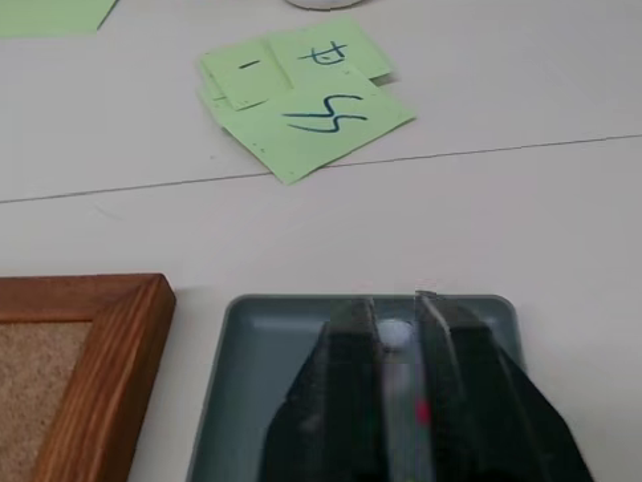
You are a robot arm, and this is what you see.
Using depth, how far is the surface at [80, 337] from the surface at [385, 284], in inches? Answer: approx. 4.2in
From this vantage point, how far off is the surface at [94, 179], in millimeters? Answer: approx. 257mm
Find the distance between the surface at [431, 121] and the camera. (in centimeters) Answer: approx. 26.8cm
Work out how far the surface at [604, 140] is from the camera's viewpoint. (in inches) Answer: approx. 9.8in
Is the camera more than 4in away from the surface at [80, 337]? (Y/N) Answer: Y
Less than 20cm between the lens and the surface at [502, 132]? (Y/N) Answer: N
